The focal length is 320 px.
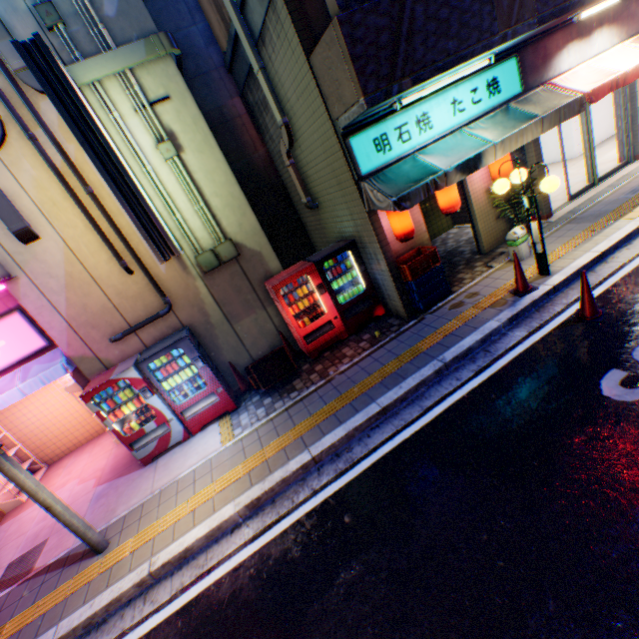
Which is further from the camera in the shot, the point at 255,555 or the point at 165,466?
the point at 165,466

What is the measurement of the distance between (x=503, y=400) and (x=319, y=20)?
7061 millimetres

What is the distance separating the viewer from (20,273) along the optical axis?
6223 mm

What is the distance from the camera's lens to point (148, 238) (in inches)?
214

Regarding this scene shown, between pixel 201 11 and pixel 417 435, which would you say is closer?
pixel 417 435

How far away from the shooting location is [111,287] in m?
6.80

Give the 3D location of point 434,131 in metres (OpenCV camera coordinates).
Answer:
(2.36, -3.85, 6.54)

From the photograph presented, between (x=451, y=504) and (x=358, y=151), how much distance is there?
591 cm

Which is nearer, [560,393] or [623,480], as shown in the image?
[623,480]

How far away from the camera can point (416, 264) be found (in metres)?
7.16

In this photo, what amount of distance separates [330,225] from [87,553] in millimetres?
8362

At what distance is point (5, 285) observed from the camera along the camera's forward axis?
20.3 feet

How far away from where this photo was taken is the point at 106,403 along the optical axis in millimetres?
6566

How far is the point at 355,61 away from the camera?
15.5ft

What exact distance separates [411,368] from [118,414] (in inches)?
238

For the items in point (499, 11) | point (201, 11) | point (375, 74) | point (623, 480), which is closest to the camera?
point (623, 480)

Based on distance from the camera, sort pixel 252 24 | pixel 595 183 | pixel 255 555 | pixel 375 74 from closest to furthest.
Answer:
pixel 255 555
pixel 375 74
pixel 252 24
pixel 595 183

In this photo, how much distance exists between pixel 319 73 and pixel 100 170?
3.96 meters

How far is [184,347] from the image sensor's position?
6695 millimetres

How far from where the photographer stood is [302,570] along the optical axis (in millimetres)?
3848

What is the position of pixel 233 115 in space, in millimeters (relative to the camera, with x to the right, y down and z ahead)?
(-2462, -5821, 9109)

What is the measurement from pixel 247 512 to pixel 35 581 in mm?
4022

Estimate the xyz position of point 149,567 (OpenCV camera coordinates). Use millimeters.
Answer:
(-2456, 3579, 4609)
